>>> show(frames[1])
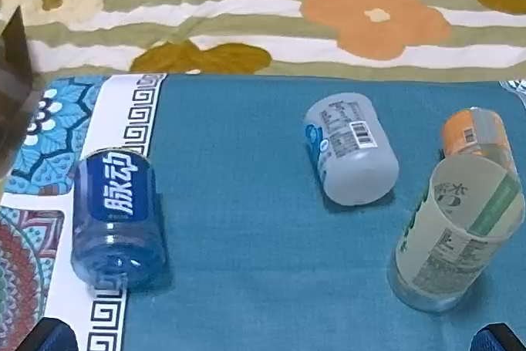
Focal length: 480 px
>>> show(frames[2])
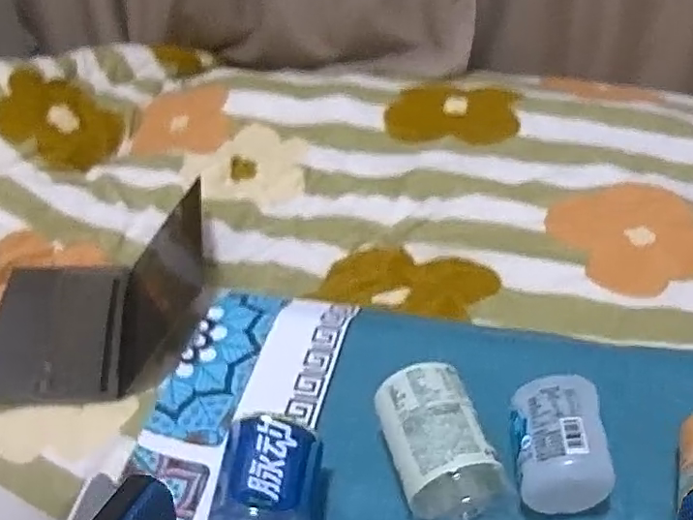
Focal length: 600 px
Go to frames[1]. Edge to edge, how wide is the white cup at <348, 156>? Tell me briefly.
Approximately 60 millimetres.
